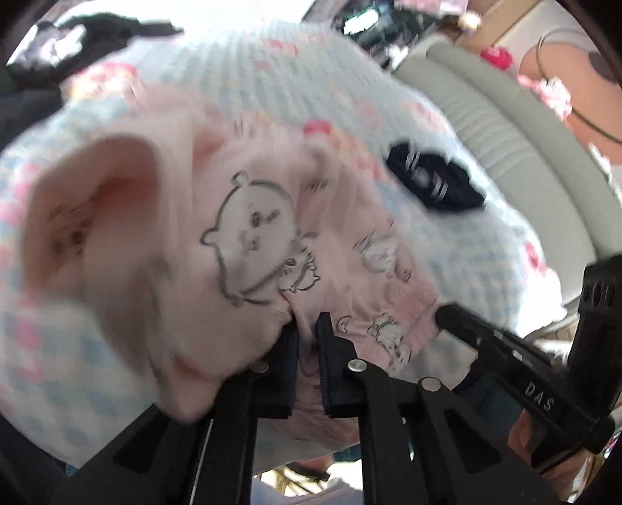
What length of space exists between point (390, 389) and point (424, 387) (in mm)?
14

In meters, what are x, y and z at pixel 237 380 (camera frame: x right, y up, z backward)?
(-0.023, -0.042, -0.072)

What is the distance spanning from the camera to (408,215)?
26.8 cm

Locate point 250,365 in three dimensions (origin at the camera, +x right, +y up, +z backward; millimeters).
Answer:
(-20, -40, -80)

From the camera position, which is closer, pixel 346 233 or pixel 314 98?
pixel 346 233

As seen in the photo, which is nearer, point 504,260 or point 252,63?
point 504,260

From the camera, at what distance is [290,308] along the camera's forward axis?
11.1cm

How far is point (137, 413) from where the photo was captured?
0.08 metres

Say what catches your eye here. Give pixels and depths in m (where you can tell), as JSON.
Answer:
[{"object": "blue-and-white checked blanket", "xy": [272, 58], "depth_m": 0.422}, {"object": "pink garment", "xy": [233, 217]}]

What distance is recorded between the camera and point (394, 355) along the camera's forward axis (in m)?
0.13

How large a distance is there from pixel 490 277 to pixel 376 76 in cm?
78.7

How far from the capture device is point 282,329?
0.10 metres

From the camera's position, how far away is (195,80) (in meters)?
0.23

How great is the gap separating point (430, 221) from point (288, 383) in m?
0.30

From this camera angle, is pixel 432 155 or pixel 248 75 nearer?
pixel 248 75

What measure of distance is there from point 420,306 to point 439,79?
4.081ft

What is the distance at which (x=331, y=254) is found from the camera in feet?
0.45

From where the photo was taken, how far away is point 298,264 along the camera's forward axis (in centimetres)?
12.1
